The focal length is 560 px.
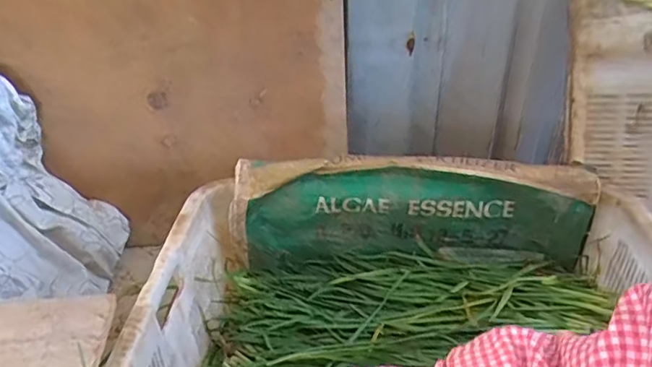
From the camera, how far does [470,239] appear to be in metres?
0.908

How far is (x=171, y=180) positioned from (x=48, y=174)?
25.4 cm

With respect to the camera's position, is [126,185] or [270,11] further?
[126,185]

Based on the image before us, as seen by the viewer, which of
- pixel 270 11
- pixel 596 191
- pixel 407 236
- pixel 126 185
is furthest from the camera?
pixel 126 185

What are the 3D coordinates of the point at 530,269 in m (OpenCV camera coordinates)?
(0.325, 0.136, 0.888)

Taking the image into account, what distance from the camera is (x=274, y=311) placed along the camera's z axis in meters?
0.850

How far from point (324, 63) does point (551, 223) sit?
0.564 meters

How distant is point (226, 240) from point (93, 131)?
494mm

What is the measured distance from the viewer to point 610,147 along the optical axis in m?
0.838

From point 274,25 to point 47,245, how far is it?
2.070 feet

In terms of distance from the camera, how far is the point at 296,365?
2.524ft

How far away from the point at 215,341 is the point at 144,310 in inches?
8.86

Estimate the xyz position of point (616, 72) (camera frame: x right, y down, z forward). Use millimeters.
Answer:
(398, -152, 769)

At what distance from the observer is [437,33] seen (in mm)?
1242

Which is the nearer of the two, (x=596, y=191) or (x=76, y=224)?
(x=596, y=191)

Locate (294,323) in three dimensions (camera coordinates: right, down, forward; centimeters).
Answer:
(-4.6, 20.6, 82.7)

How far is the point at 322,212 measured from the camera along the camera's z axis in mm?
893

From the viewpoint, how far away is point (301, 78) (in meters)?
1.193

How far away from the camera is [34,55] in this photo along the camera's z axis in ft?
3.638

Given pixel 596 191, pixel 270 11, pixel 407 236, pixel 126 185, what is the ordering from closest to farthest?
pixel 596 191 → pixel 407 236 → pixel 270 11 → pixel 126 185

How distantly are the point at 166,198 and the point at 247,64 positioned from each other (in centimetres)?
37.3

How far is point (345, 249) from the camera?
0.934 metres

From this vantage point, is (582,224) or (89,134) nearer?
(582,224)
